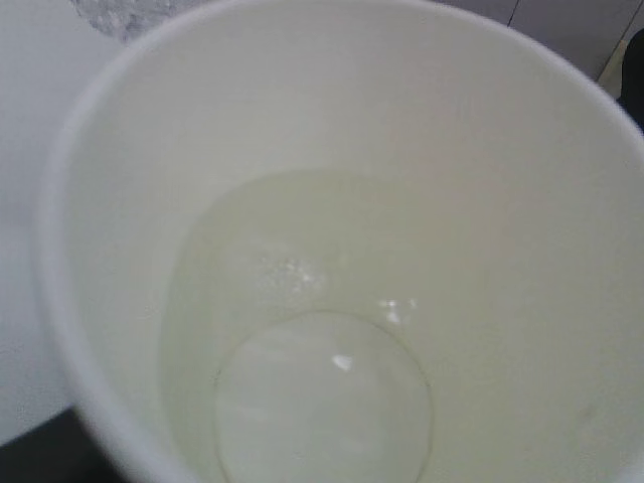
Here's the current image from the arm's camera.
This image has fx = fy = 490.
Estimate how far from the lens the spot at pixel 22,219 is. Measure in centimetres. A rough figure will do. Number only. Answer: 25
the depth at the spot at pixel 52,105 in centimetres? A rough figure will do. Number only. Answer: 32
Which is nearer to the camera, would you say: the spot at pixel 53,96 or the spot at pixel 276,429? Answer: spot at pixel 276,429
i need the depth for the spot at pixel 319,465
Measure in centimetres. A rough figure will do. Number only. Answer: 19
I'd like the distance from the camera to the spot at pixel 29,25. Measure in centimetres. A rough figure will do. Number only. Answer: 38
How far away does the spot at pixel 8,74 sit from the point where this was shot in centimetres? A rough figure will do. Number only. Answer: 34
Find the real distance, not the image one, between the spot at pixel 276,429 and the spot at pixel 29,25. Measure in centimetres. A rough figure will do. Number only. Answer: 36
